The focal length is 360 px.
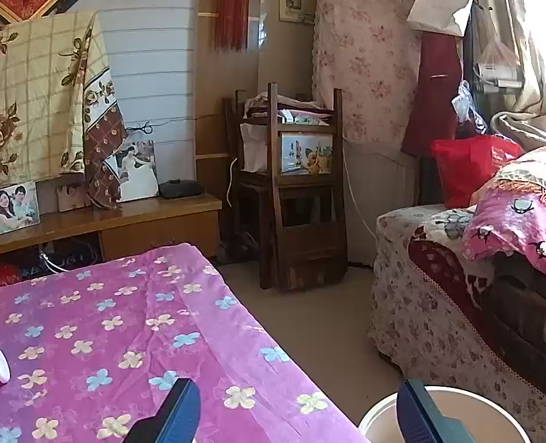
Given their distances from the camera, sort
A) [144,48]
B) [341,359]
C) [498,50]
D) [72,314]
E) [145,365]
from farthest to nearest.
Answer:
[144,48], [498,50], [341,359], [72,314], [145,365]

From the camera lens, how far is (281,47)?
6.143ft

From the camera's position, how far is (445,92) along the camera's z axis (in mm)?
1261

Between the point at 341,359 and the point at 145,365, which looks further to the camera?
the point at 341,359

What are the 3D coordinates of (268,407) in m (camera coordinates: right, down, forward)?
(-0.006, 0.195, 0.345)

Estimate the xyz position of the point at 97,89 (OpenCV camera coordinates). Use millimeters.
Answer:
(-738, -589, 1332)

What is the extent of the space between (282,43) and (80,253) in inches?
58.98

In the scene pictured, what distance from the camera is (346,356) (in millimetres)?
1105

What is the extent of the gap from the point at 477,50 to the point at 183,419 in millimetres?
1758

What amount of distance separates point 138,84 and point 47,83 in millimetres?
450

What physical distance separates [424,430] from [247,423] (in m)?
0.289

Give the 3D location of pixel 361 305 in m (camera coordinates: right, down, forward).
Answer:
(0.371, 0.347, 1.445)

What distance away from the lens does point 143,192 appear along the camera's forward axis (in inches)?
65.16

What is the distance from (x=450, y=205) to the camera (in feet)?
3.366

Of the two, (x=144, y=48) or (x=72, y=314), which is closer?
(x=72, y=314)

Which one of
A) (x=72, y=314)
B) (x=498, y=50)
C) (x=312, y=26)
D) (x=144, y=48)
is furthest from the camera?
(x=312, y=26)

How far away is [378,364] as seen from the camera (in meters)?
1.054

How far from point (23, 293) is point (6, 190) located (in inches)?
38.72

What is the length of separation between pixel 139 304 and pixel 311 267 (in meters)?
1.078

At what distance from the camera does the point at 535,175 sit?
25.88 inches

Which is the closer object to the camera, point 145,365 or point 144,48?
point 145,365

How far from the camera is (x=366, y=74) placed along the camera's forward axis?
5.308ft

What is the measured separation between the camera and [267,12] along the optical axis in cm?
178.8
